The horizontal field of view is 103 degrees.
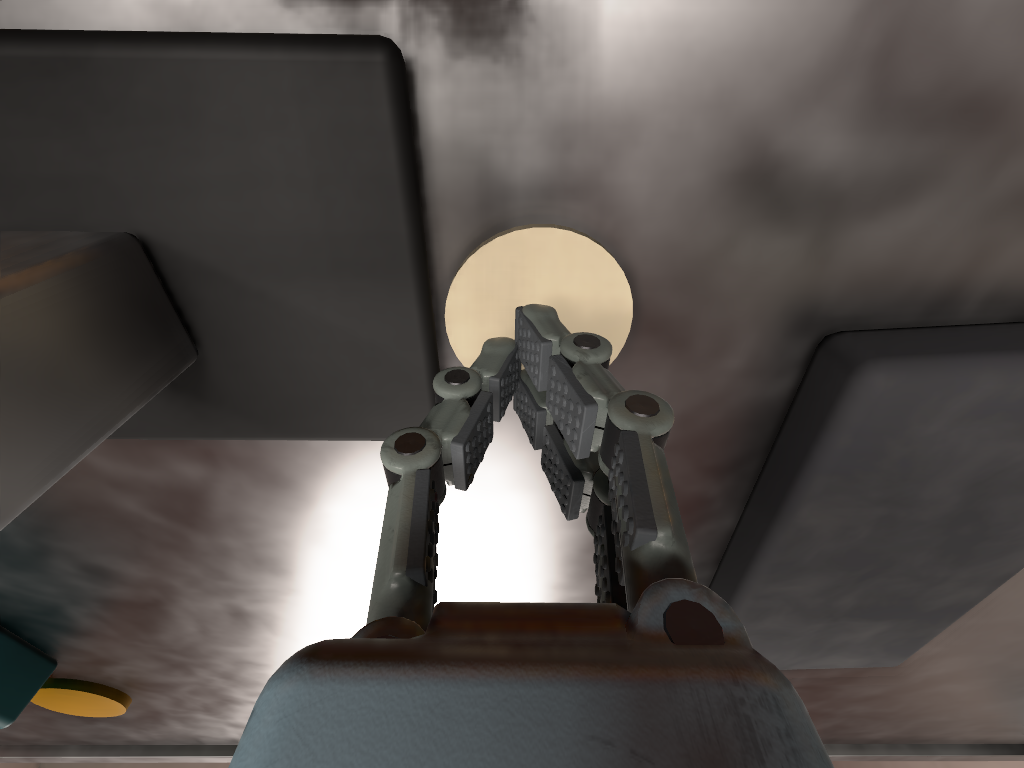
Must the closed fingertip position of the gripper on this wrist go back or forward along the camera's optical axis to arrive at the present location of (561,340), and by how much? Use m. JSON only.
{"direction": "back", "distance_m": 0.025}

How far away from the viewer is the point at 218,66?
0.428 ft

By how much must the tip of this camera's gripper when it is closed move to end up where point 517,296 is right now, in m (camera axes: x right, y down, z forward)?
(0.000, -0.035, 0.042)

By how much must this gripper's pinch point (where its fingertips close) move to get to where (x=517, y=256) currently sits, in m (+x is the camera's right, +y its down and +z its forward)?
(0.000, -0.050, 0.031)

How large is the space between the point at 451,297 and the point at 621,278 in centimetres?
7.8

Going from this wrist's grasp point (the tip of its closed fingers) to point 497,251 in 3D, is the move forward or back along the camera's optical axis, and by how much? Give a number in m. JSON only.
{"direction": "forward", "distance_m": 0.029}

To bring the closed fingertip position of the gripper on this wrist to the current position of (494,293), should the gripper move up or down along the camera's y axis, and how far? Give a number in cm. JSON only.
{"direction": "up", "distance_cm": 3.6}

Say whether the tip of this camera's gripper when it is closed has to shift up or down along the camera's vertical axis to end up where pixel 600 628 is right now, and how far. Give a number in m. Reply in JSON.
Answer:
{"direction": "down", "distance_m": 0.039}

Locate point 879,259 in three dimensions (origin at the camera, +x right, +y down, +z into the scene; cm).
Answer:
(16.7, -5.6, 18.4)

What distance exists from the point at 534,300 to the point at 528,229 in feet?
0.11

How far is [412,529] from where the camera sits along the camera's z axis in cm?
8.2

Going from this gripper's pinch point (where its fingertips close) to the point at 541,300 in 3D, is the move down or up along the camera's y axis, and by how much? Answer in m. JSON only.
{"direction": "up", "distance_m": 0.034}

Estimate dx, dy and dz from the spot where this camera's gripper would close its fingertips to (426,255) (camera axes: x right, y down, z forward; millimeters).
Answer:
(-39, -50, 28)

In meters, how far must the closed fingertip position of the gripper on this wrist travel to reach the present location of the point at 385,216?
0.08

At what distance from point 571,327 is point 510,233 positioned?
2.10 inches

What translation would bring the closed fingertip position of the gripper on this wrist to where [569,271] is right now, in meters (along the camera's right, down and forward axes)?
(0.023, -0.045, 0.035)

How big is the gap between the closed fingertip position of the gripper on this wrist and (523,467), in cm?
13.3

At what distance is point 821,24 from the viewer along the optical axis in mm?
136

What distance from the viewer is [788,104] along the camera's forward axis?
149 millimetres

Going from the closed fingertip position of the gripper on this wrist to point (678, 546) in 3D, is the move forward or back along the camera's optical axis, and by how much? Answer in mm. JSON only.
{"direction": "back", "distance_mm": 77}
